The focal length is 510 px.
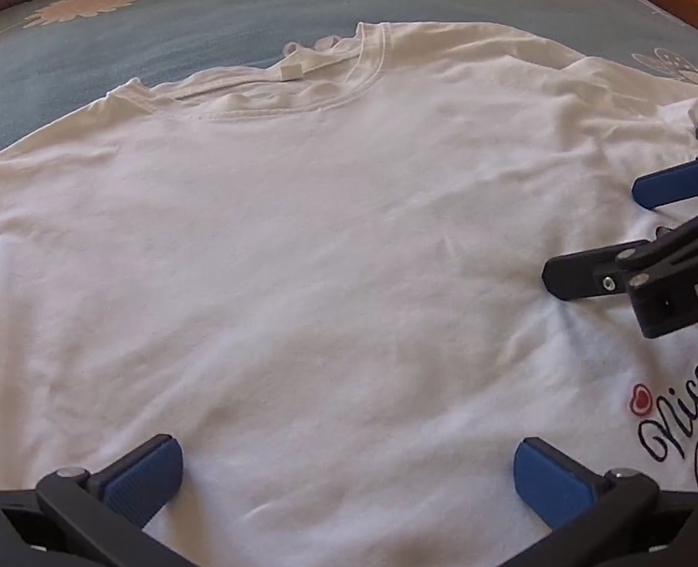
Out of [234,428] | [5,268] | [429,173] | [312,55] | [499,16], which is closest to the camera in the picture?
[234,428]

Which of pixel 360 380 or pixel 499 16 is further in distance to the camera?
pixel 499 16

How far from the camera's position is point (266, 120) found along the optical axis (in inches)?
10.96

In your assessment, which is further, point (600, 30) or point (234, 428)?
point (600, 30)

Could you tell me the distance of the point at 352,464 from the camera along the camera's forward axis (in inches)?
5.61

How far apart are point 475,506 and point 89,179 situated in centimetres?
23.4

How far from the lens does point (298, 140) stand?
0.869ft

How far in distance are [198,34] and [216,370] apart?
1.111 feet

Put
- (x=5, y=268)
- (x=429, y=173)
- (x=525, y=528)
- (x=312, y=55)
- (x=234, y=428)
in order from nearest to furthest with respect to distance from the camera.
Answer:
1. (x=525, y=528)
2. (x=234, y=428)
3. (x=5, y=268)
4. (x=429, y=173)
5. (x=312, y=55)

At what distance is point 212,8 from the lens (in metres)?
0.44

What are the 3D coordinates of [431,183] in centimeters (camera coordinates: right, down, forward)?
(3.9, -4.8, 24.1)

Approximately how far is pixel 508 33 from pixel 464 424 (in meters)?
0.34

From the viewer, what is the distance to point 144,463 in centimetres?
11.1

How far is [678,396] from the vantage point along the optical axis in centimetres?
16.2

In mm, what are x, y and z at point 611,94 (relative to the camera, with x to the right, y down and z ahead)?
(187, -139, 315)

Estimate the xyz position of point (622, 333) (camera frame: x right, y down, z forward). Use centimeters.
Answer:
(10.8, 1.8, 18.1)

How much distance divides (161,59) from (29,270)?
23.2 centimetres

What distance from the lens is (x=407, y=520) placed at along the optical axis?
0.13m

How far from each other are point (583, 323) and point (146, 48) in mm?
382

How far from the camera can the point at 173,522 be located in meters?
0.12

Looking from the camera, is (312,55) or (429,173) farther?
(312,55)

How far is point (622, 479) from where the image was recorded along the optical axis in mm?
87

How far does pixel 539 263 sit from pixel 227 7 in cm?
41.0
